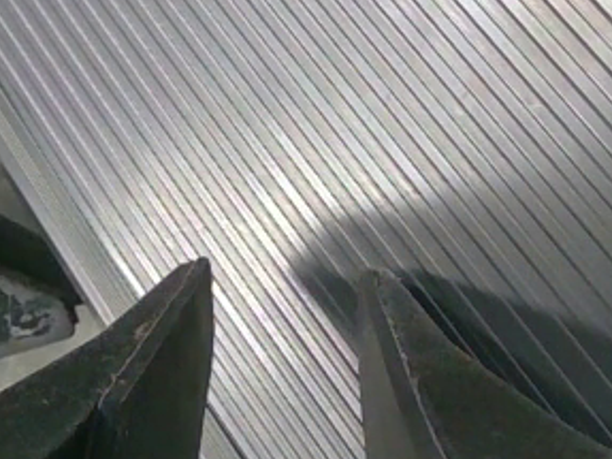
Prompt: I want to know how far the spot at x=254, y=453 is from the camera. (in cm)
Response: 17.0 centimeters.

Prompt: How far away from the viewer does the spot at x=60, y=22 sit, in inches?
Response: 7.2 inches.

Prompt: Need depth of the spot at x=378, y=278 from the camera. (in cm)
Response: 13.6 centimeters.

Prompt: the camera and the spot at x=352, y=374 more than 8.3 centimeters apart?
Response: Yes.

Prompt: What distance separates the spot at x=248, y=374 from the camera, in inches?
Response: 6.7 inches.

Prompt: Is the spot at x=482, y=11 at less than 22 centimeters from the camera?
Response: Yes.

